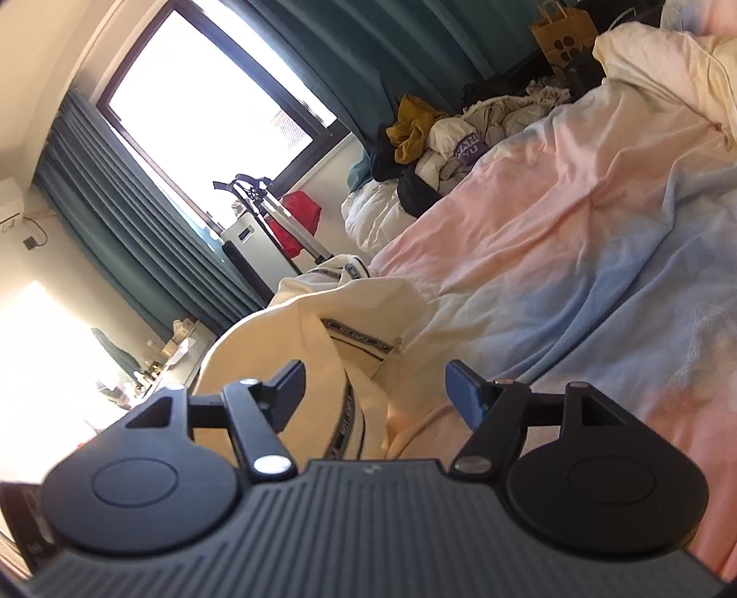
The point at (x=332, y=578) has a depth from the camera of 3.4 centimeters.
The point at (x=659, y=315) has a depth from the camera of 20.8 centimeters.
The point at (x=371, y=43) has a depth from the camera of 128.3 centimeters.
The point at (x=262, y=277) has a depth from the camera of 112.2 centimeters.
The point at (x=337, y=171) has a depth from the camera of 165.0 centimeters.
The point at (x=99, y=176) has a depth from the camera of 155.0 centimeters.
